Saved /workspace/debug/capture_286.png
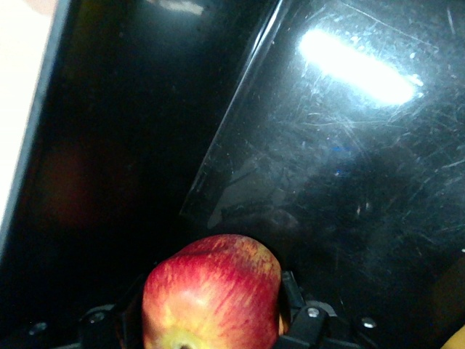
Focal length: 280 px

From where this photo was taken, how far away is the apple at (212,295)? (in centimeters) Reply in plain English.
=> Around 11.1 centimeters.
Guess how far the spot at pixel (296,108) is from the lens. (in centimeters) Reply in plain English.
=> Close to 14.7 centimeters.
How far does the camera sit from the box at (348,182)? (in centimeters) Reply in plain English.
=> Maybe 14.3 centimeters.
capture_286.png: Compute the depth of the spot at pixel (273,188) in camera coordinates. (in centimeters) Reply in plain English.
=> Looks like 15.7 centimeters.
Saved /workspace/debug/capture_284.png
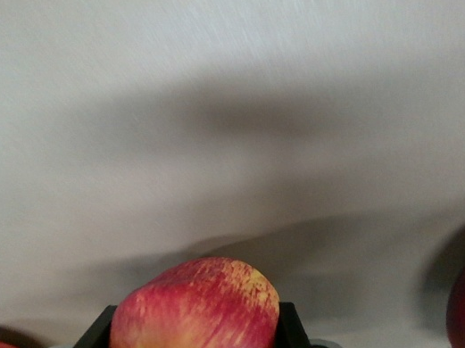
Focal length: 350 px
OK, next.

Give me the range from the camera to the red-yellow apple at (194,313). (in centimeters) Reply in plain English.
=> Estimated at 11.5 centimeters.
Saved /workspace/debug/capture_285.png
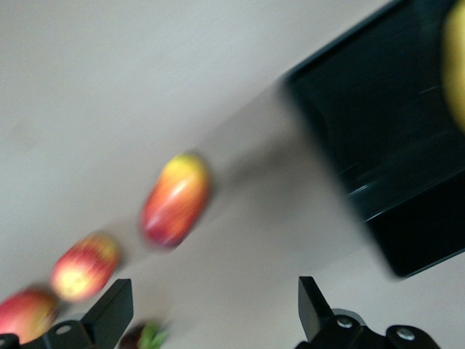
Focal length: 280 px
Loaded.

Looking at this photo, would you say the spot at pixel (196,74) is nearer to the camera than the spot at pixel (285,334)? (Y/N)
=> Y.
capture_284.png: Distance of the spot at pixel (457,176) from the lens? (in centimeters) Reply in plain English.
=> That's 15.1 centimeters.
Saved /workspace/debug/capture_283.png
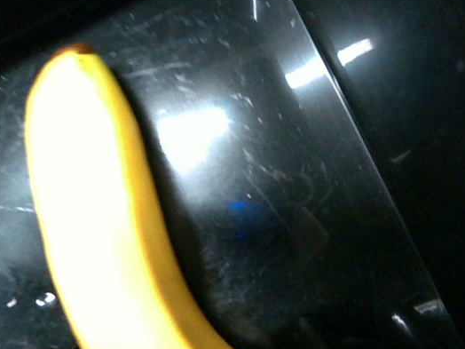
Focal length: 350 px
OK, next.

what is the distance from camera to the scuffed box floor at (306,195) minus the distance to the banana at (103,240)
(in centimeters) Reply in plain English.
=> It's 2.2 centimeters farther away.
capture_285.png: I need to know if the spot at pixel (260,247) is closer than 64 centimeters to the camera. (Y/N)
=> Y.
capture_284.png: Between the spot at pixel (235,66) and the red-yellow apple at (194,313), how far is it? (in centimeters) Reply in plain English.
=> Around 9.6 centimeters.
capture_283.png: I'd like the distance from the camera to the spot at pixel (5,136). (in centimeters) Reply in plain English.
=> Approximately 15.4 centimeters.
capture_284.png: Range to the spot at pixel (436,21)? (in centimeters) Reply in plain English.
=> I'd estimate 13.4 centimeters.
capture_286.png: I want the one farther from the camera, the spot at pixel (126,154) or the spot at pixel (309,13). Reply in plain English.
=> The farther one is the spot at pixel (309,13).
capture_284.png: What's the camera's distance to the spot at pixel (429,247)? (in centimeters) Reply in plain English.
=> The camera is 16.2 centimeters from the spot at pixel (429,247).
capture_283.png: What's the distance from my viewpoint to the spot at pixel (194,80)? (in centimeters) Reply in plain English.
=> Depth: 14.7 centimeters.
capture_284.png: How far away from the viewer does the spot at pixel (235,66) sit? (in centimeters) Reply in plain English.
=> It's roughly 14.2 centimeters from the lens.
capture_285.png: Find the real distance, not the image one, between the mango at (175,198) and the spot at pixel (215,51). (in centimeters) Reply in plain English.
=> Roughly 16.6 centimeters.
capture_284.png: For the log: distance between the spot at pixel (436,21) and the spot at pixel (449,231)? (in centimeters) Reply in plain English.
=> Estimated: 9.1 centimeters.
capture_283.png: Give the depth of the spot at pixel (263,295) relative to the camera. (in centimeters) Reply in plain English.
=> Maybe 14.5 centimeters.
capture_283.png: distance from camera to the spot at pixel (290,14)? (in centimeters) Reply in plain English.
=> The camera is 14.3 centimeters from the spot at pixel (290,14).
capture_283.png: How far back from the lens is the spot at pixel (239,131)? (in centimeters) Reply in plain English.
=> Estimated at 14.6 centimeters.
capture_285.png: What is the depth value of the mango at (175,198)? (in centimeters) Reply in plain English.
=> Around 30.9 centimeters.
